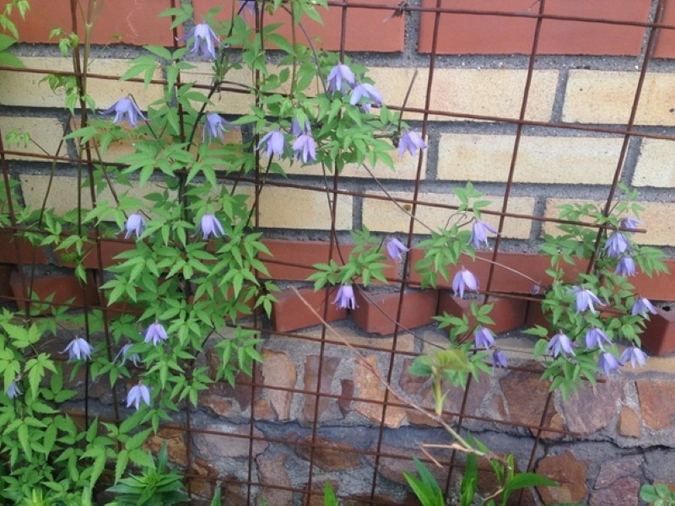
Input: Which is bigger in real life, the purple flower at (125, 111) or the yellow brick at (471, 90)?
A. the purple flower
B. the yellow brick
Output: B
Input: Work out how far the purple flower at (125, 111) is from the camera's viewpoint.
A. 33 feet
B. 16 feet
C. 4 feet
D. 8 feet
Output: C
